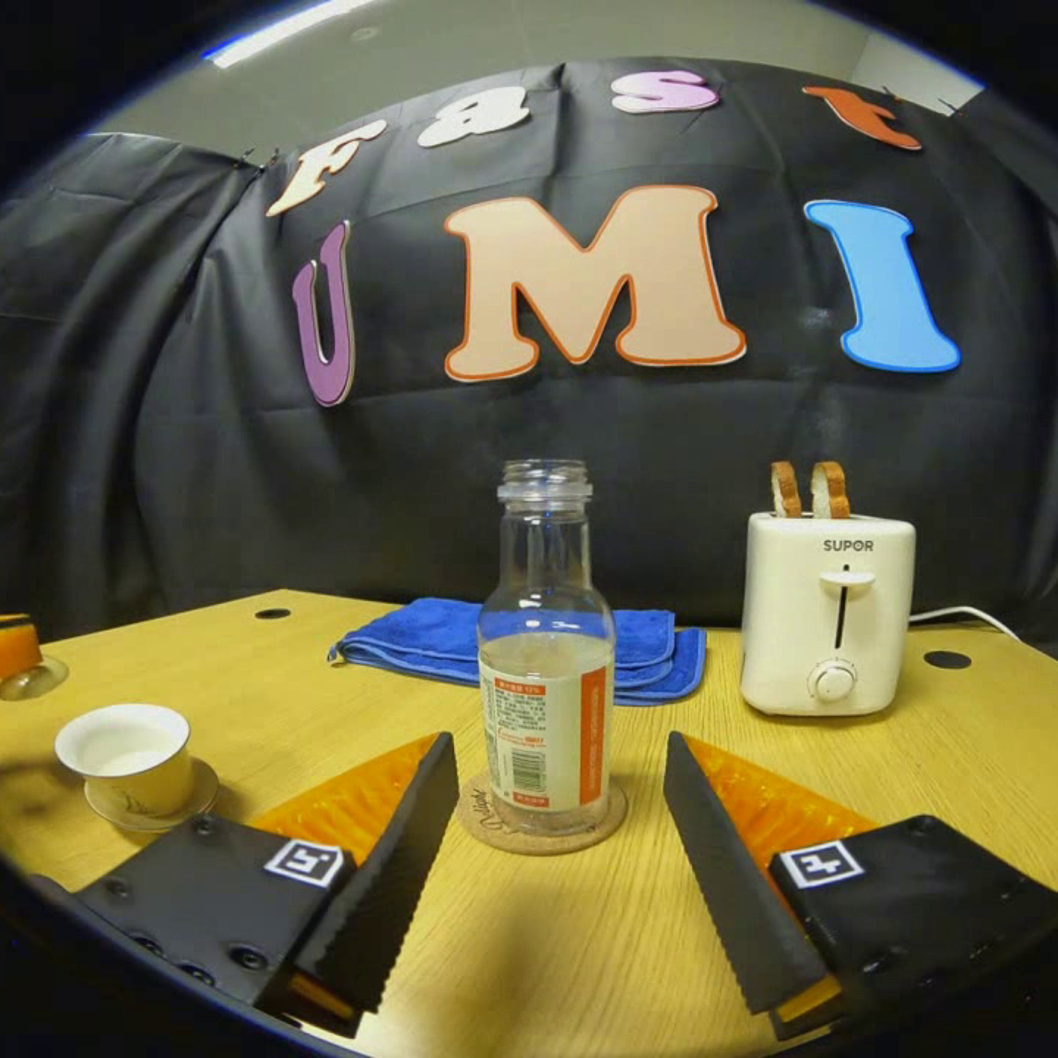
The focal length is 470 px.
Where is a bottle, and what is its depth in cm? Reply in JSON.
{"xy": [547, 622], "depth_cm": 17.9}
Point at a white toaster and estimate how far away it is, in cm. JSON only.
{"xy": [828, 563], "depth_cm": 27.9}
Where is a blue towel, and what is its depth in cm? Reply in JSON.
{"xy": [416, 641], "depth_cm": 44.9}
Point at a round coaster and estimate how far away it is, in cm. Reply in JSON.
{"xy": [475, 813], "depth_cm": 20.6}
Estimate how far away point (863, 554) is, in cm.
26.8
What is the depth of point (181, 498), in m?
0.683
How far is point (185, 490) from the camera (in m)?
0.694
